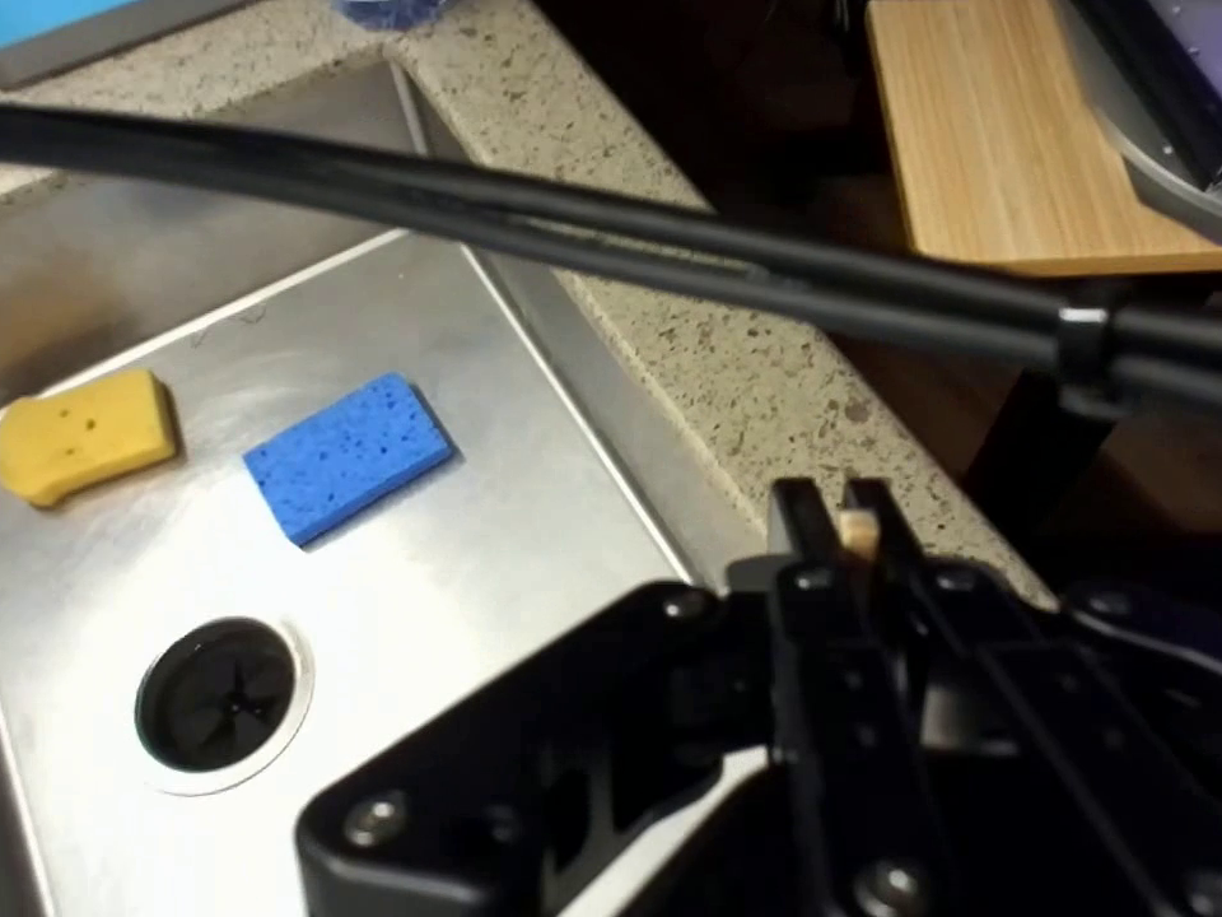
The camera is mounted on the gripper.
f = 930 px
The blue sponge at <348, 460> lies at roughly 583 mm from the camera.
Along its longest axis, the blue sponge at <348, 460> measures 113 mm.
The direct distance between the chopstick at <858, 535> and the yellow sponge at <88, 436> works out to 591 mm.
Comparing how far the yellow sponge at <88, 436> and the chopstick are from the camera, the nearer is the chopstick.
